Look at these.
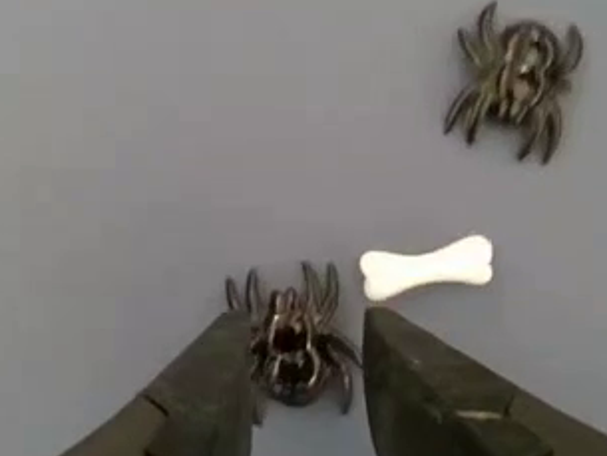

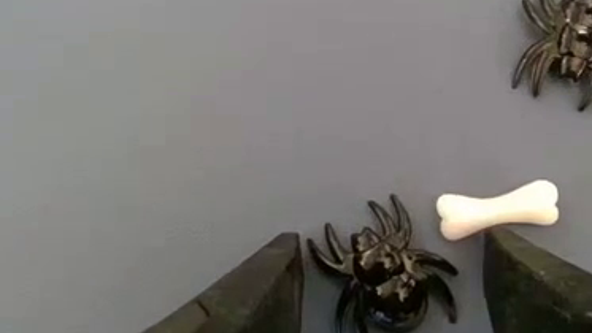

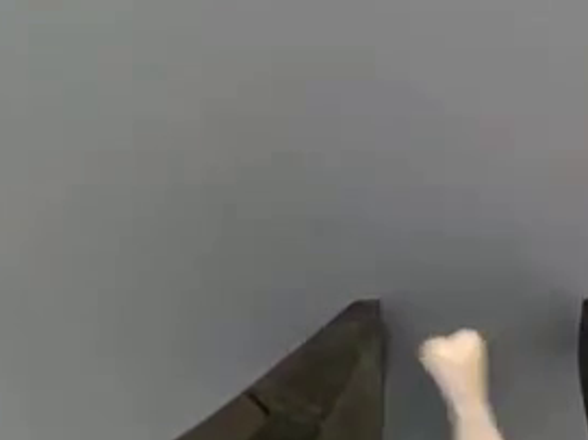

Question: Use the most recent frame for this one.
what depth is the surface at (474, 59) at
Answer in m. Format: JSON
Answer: {"answer_m": 0.103}

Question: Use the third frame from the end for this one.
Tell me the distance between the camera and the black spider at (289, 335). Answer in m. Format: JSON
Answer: {"answer_m": 0.125}

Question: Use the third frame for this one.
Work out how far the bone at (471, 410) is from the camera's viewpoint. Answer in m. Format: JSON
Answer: {"answer_m": 0.104}

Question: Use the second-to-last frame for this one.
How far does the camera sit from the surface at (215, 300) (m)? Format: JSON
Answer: {"answer_m": 0.075}

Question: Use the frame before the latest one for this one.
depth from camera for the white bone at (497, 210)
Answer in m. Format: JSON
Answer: {"answer_m": 0.105}

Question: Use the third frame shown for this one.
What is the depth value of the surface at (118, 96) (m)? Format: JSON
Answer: {"answer_m": 0.109}

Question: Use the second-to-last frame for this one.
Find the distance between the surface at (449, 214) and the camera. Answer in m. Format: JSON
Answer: {"answer_m": 0.105}

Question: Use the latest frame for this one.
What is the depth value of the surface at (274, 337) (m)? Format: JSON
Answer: {"answer_m": 0.109}

